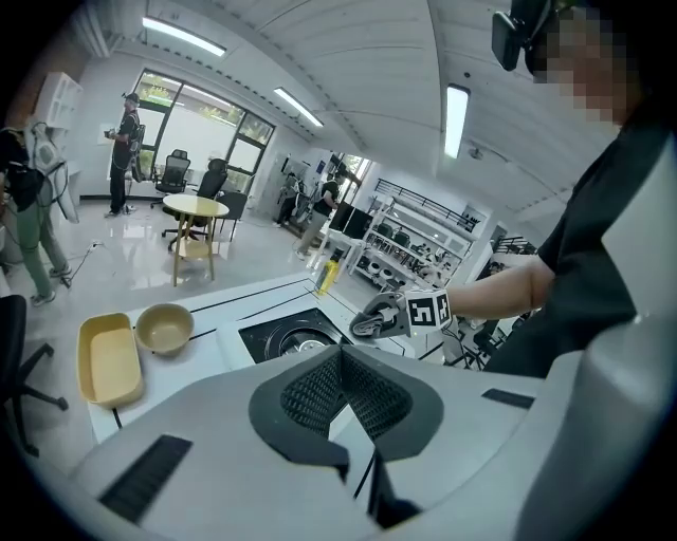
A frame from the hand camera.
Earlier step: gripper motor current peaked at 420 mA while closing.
Is the spot at pixel column 252, row 211 at less than 940 cm from the camera? Format: JSON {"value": true}
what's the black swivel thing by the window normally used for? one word Sitting
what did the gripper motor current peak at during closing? It peaked at 420 mA.
between the stove at column 296, row 336 and the spot at pixel column 271, row 231 which is further from camera
Format: JSON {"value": "spot at pixel column 271, row 231"}
Farther one, the spot at pixel column 211, row 238 or the spot at pixel column 252, row 182? Format: JSON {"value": "spot at pixel column 252, row 182"}
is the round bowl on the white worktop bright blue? No, the bowl is a yellowish tan, not blue.
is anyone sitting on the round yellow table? No, nobody is sitting on it.
